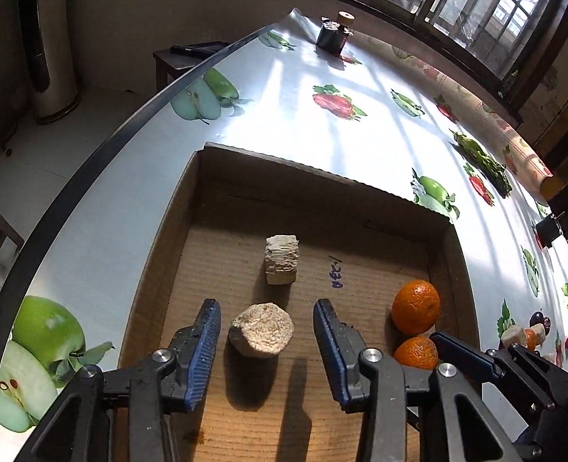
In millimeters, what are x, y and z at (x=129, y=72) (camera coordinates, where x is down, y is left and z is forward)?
(-964, 902, 1134)

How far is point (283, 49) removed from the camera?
36.1cm

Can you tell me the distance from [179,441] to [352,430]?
0.315ft

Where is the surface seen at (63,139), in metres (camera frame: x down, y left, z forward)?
(-0.538, 1.232, 1.002)

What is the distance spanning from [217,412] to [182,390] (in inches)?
2.32

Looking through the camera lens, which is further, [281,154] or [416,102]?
[416,102]

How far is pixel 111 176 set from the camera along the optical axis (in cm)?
13.2

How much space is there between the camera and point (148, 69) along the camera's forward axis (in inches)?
44.38

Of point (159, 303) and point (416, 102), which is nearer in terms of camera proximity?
point (159, 303)

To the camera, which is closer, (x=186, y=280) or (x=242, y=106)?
(x=186, y=280)

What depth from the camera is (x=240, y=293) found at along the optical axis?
0.142 metres

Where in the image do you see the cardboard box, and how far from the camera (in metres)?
(362, 203), 0.175 metres

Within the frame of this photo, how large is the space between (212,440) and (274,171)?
157mm

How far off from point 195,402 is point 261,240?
0.110 meters

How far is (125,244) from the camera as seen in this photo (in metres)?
0.130

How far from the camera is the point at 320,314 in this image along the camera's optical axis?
0.350 ft

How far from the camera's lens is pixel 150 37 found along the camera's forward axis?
37.60 inches

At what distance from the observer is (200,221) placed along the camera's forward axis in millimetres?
159
